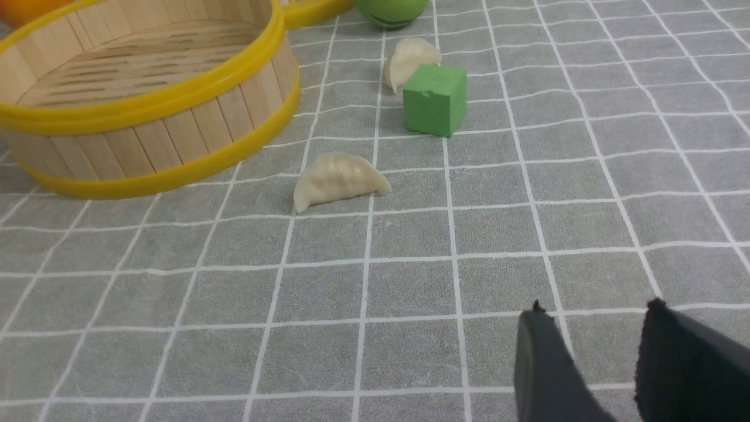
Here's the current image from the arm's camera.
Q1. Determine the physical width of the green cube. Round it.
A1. 0.05 metres

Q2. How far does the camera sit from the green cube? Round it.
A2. 0.36 metres

